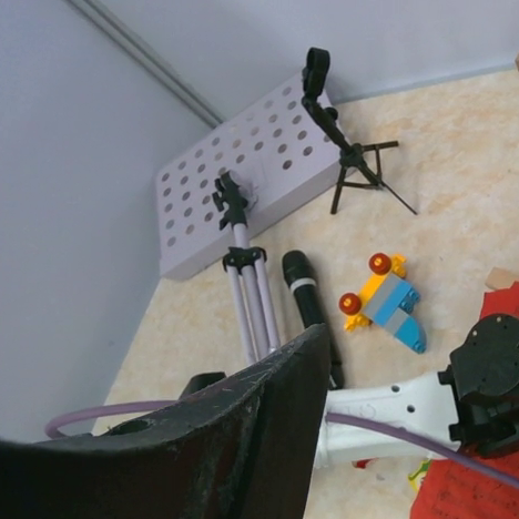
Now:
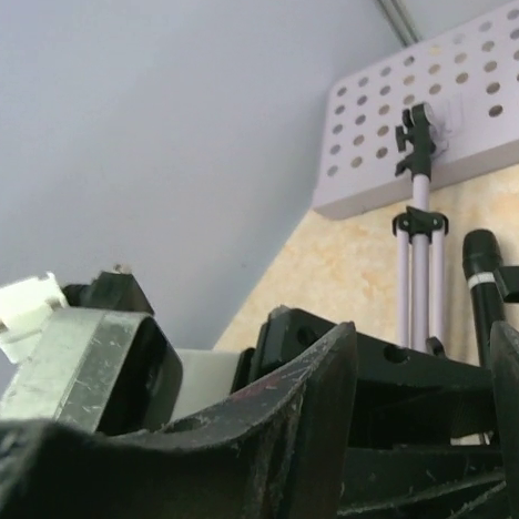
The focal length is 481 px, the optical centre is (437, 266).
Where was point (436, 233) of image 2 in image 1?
[257, 262]
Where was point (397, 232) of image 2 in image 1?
[227, 269]
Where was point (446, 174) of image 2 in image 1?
[262, 220]
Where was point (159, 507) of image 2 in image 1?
on the gripper
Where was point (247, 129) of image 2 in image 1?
[85, 225]
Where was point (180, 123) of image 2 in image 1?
[19, 233]
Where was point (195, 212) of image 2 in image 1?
[52, 306]
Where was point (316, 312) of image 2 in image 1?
[184, 355]
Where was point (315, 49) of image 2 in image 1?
[132, 148]
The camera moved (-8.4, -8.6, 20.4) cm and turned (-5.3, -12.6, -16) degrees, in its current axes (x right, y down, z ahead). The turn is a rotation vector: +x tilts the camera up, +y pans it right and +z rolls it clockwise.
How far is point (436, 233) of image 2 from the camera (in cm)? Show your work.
Same point in image 1: (257, 262)
Lens distortion: small
With the camera's turn undone = (257, 262) rotated by (5.3, 12.6, 16) degrees = (381, 186)
Shift in x = 381 − 436 = -55 px
Pixels from centre = 381 − 437 = -56 px
Depth = (focal length × move right − pixels from centre × move ahead) / shift = (481 × (-8.4) − (-56) × 20.4) / (-55) = (-4040.4 − (-1142.4)) / (-55) = -2898 / (-55) = 52.7 cm
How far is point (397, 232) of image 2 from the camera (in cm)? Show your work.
Same point in image 1: (227, 269)
Lens distortion: small
With the camera's turn undone = (227, 269) rotated by (5.3, 12.6, 16) degrees = (354, 185)
Shift in y = 185 − 232 = -47 px
Pixels from centre = 185 − 266 = -81 px
Depth = (focal length × move down − pixels from centre × move ahead) / shift = (481 × (-8.6) − (-81) × 20.4) / (-47) = (-4136.6 − (-1652.4)) / (-47) = -2484.2 / (-47) = 52.9 cm
